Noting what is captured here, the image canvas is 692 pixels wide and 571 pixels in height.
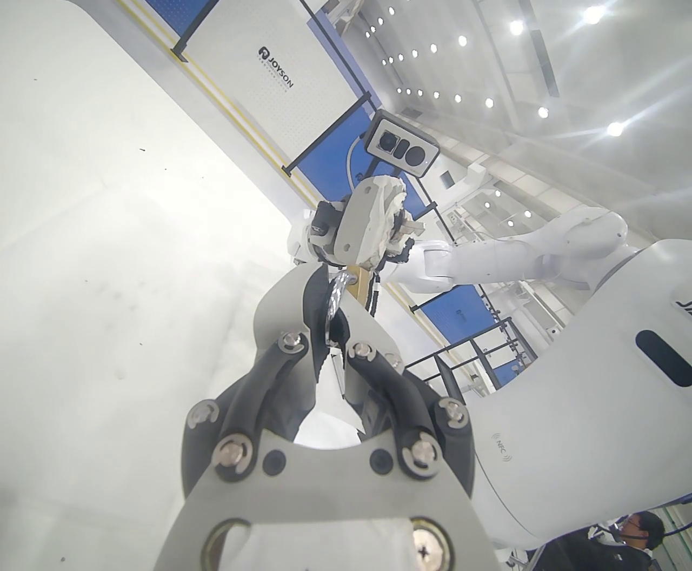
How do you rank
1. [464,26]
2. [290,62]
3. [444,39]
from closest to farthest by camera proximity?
[290,62] < [464,26] < [444,39]

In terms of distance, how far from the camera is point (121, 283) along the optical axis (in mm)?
245

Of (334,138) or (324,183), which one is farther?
(324,183)

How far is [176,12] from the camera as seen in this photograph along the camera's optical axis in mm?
2120

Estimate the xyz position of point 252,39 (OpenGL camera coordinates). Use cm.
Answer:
(-78.8, 230.2, -228.1)

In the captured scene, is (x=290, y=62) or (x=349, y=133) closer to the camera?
(x=290, y=62)

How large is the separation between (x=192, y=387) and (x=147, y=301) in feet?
0.328

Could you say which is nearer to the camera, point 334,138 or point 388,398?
point 388,398

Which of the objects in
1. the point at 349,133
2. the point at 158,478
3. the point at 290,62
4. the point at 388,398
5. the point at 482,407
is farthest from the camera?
the point at 349,133

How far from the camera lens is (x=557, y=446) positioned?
31.4 cm

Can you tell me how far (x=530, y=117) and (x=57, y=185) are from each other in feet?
21.123

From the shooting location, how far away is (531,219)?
5.302 m

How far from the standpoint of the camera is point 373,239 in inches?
6.22

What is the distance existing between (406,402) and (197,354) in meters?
0.266

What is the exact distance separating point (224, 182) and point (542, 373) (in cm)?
65.1

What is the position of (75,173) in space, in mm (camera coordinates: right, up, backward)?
(-282, 121, -259)

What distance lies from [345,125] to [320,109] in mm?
308

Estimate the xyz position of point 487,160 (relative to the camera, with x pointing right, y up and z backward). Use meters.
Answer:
(3.505, 2.887, -5.814)

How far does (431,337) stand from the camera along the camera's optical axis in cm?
469.1

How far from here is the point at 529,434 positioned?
1.124ft

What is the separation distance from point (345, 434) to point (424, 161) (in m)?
0.892

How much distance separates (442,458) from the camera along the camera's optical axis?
6.3cm

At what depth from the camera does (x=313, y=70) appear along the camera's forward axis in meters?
2.451
